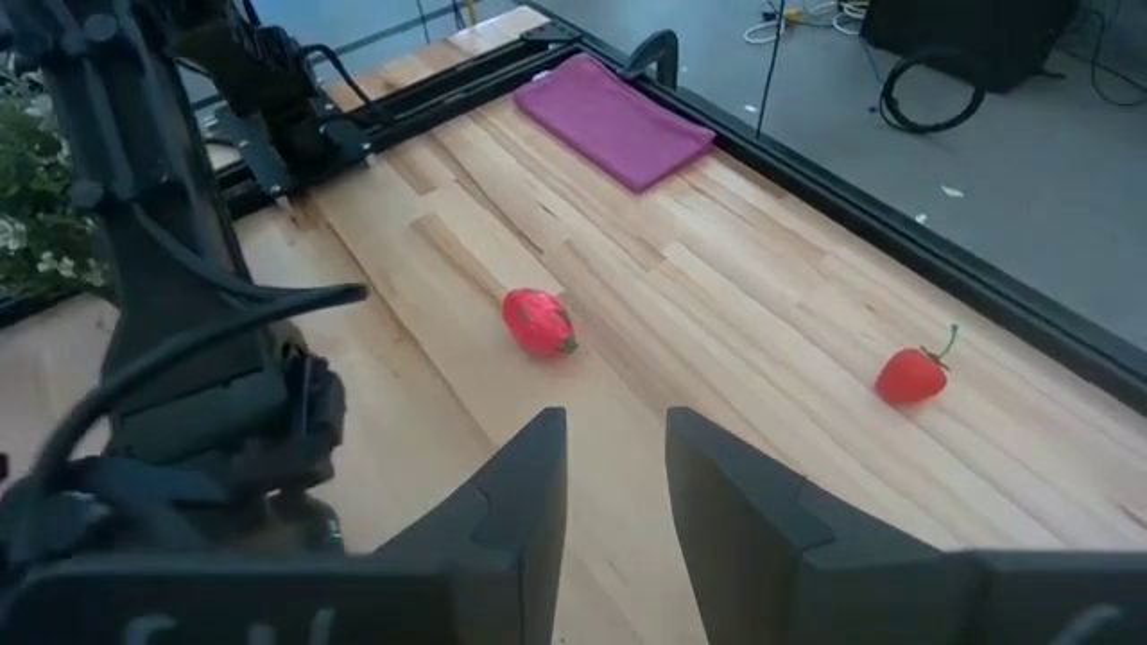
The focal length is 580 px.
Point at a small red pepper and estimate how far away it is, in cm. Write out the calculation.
Position in the image: (534, 316)
Opposite edges: (527, 289), (549, 355)
Size in the image = √((549 − 527)² + (355 − 289)²) = 70 px
Real size ≈ 5.7 cm
Distance from the camera = focal length × real size ÷ size in the image = 580 × 5.7 ÷ 70 = 47.2 cm
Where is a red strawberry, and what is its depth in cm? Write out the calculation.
Position in the image: (914, 378)
Opposite edges: (912, 349), (935, 394)
Size in the image = √((935 − 912)² + (394 − 349)²) = 51 px
Real size ≈ 3.6 cm
Distance from the camera = focal length × real size ÷ size in the image = 580 × 3.6 ÷ 51 = 40.9 cm
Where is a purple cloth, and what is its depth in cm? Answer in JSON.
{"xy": [612, 124], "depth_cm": 66.3}
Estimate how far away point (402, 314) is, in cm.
52.5
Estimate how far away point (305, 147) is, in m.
0.617
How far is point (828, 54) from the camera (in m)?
2.300
